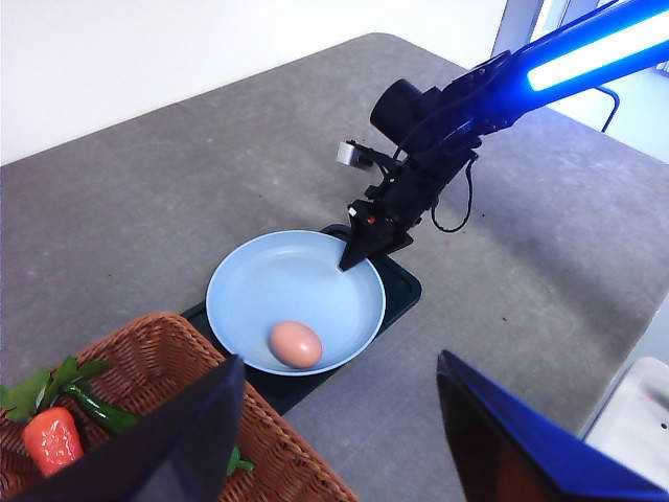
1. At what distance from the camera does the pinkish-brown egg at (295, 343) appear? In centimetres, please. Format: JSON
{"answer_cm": 49.3}
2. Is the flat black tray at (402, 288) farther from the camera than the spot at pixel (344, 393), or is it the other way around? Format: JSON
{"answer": "flat black tray at (402, 288)"}
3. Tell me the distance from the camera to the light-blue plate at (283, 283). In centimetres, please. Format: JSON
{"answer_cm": 58.9}
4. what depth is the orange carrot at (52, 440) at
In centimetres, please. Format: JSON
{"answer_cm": 37.8}
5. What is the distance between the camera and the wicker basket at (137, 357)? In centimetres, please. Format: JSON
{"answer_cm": 46.6}
